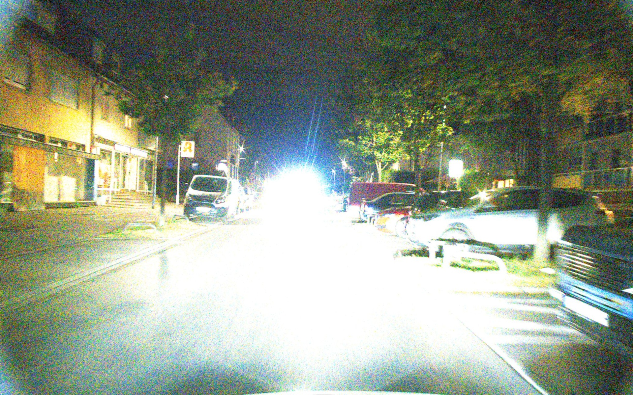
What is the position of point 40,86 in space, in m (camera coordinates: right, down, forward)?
(-12.45, -4.55, 23.55)

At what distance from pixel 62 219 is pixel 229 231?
6.03m

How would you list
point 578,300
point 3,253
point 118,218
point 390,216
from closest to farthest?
point 578,300
point 3,253
point 390,216
point 118,218

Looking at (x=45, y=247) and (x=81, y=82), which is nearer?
(x=45, y=247)

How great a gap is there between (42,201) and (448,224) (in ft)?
60.4

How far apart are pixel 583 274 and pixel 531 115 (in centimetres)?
2805

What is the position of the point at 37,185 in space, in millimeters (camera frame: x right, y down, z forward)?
(-11987, -354, 22449)

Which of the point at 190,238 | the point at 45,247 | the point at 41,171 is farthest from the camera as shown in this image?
the point at 41,171

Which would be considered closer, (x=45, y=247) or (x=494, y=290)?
(x=494, y=290)

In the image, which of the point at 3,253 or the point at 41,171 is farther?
the point at 41,171

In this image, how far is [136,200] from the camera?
32.6m

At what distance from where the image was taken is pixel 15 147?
22523 millimetres

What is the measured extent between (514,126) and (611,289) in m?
27.8

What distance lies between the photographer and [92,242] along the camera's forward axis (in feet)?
43.2

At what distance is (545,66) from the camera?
24.3ft

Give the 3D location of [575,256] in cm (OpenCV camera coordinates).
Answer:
(242, 56, 508)

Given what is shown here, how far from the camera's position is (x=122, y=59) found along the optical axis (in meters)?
17.3

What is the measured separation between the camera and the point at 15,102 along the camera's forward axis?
21664mm

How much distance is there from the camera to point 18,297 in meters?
7.11

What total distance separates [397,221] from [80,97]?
758 inches

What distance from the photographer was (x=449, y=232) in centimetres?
1172

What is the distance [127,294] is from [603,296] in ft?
19.2

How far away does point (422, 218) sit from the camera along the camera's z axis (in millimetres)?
12068
